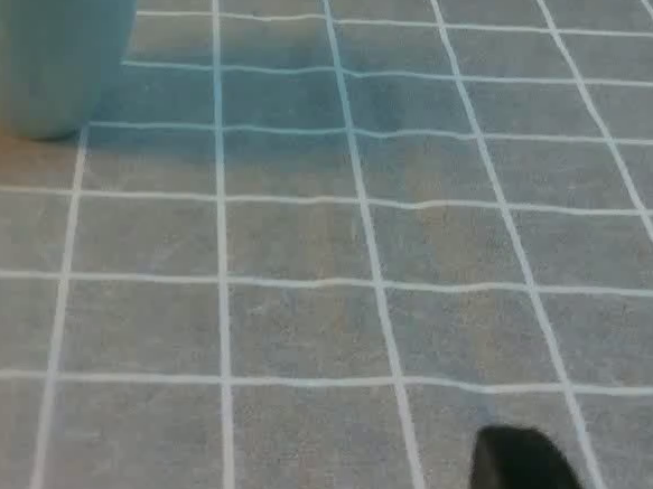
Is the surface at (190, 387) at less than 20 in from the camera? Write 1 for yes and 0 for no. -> 1
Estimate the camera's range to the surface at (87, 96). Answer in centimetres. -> The depth is 34.3 cm.
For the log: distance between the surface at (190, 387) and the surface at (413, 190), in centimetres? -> Just about 11.7 cm.
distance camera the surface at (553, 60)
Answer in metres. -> That's 0.429 m.
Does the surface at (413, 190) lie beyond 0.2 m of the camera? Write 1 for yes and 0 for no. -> 1
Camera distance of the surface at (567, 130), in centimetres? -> Approximately 39.4 cm.
